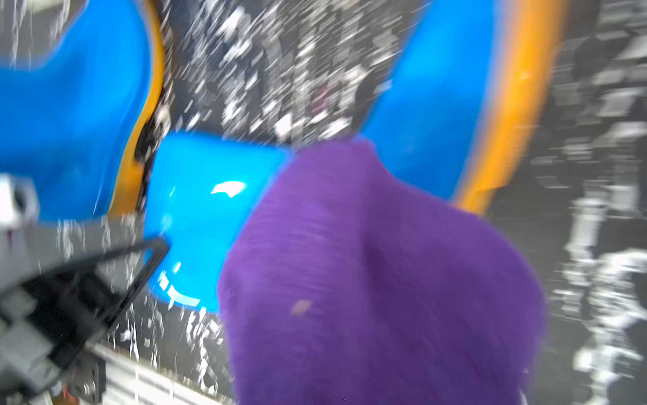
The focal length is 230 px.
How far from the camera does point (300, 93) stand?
0.714 ft

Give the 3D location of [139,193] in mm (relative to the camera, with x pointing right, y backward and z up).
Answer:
(-224, -289, 13)

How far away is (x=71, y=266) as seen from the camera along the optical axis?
0.174 metres

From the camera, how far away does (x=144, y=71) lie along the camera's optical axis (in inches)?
9.66

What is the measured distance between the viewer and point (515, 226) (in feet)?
0.550

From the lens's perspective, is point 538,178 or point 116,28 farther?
point 116,28

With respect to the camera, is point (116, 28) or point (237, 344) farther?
point (116, 28)

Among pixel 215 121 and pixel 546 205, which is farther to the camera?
pixel 215 121

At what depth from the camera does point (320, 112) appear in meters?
0.212

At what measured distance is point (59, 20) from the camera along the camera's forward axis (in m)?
0.332

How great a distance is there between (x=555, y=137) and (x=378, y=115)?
0.123m

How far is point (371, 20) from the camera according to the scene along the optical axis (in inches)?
7.64

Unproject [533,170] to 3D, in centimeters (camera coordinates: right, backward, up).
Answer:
(15.7, -16.3, 2.2)

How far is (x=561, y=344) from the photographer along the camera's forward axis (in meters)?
0.162

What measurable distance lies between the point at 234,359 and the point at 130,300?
0.196m

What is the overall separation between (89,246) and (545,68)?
0.543 meters

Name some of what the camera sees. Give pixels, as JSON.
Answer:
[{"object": "cloth", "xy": [385, 280]}]

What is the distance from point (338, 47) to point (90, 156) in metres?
0.273
